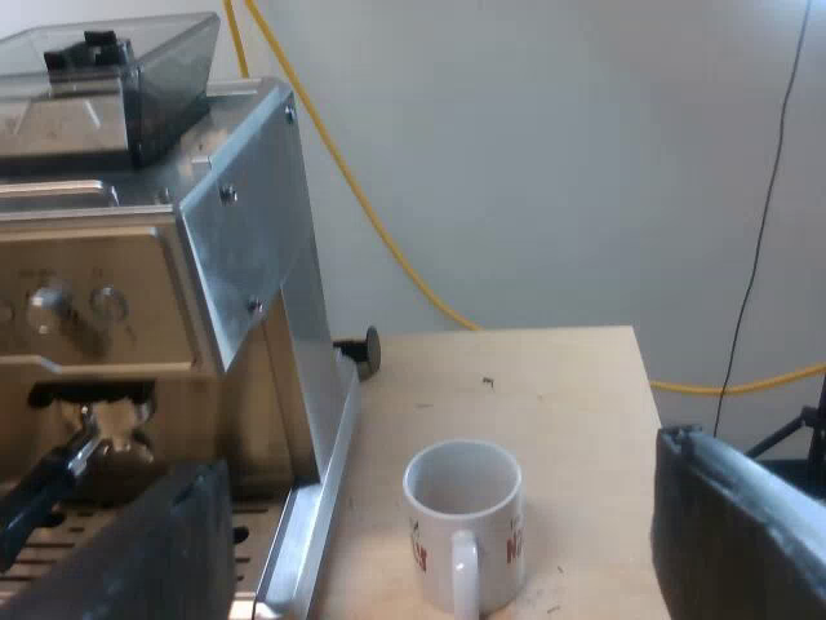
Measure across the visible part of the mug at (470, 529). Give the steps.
True size: about 7.6 cm
Edges: (410, 534), (522, 525)
Size in the image = sqrt((522 - 410)^2 + (534 - 525)^2) = 112 px
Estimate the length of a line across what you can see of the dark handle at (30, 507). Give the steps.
True size: about 2.7 cm
Edges: (10, 490), (45, 519)
Size in the image = sqrt((45 - 10)^2 + (519 - 490)^2) = 45 px
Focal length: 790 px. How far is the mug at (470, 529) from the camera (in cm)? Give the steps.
Depth = focal length * true size / size in the image = 790 * 7.6 / 112 = 53.6 cm
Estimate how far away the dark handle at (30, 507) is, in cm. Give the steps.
Depth = focal length * true size / size in the image = 790 * 2.7 / 45 = 47.4 cm
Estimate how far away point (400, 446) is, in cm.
72.0
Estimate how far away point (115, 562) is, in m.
0.080
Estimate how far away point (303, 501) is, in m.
0.593
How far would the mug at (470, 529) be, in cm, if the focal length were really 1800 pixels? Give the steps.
Depth = focal length * true size / size in the image = 1800 * 7.6 / 112 = 122.1 cm
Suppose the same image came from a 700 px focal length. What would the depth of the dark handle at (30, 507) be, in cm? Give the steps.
Depth = focal length * true size / size in the image = 700 * 2.7 / 45 = 42.0 cm
